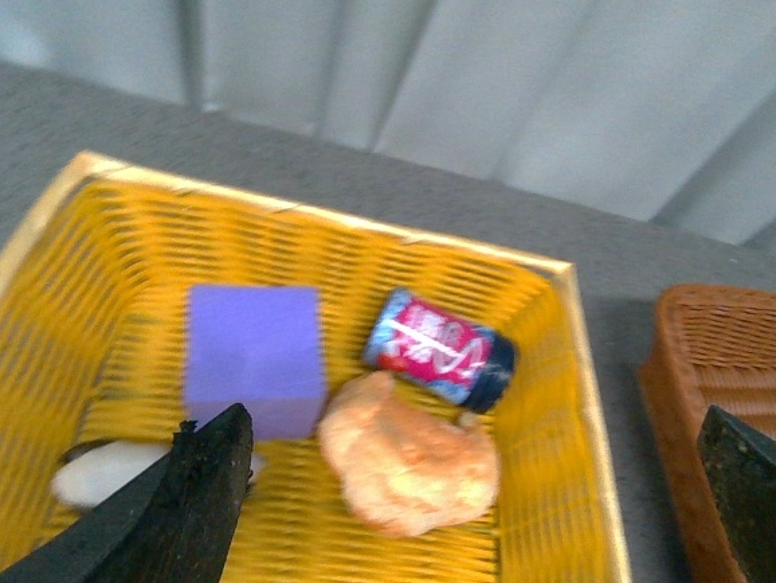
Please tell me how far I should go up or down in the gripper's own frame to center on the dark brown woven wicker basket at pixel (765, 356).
Down: 16.0 centimetres

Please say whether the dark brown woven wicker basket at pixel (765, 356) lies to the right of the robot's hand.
Yes

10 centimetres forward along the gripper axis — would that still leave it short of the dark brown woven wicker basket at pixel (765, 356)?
Yes

